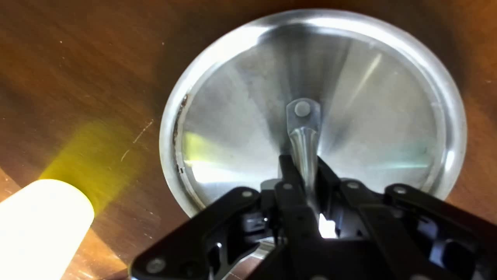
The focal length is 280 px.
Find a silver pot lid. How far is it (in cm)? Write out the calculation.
Location: (332, 56)
Edges: (162, 118), (460, 98)
Size in pixels = √((460 - 162)² + (118 - 98)²) = 299 px
Physical size ≈ 17.1 cm
Depth = focal length × physical size / size in pixels = 280 × 17.1 / 299 = 16.0 cm
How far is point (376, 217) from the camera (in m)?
0.10
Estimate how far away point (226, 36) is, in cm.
15.3
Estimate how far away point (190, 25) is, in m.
0.16
